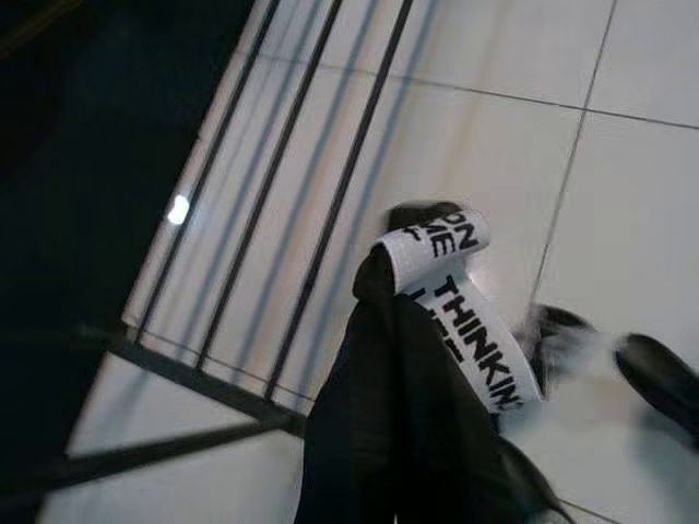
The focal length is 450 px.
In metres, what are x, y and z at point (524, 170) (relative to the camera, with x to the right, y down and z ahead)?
(0.261, -0.139, 0.677)

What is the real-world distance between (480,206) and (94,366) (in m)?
0.694

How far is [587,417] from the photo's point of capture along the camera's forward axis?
57.1 cm

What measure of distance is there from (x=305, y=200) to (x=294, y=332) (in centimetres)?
22.2

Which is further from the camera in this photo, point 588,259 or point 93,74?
point 93,74

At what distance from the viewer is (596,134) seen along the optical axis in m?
0.667

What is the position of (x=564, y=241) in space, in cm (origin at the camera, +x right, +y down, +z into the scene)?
(30.3, -2.9, 63.9)

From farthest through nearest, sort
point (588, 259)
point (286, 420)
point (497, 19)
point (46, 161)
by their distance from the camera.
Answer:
point (46, 161) > point (497, 19) > point (588, 259) > point (286, 420)

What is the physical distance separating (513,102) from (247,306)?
54.1cm

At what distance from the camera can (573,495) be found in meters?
0.554

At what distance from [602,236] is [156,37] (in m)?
0.917

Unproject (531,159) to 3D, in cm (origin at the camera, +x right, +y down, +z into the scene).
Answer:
(27.2, -15.7, 67.9)

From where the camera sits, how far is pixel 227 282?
2.334 feet

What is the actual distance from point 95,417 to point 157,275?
0.829ft

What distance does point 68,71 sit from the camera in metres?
0.939

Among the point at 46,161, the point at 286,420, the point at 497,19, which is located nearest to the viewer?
the point at 286,420

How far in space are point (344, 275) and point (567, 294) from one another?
1.057 feet

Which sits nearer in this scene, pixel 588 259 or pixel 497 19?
pixel 588 259

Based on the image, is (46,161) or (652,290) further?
(46,161)

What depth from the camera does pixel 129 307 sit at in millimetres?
766

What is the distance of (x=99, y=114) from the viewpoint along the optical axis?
893 millimetres

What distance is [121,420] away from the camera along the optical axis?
2.334 ft

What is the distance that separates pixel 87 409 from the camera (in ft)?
2.411
